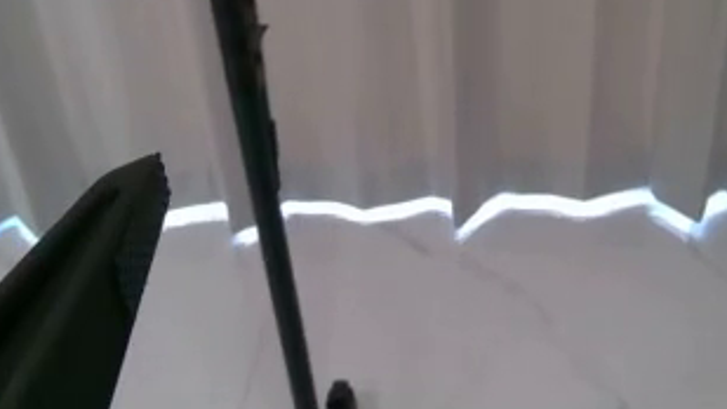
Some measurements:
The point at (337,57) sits 131 centimetres from the camera.
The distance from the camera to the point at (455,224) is 138 centimetres.
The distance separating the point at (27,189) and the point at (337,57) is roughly 64 centimetres.
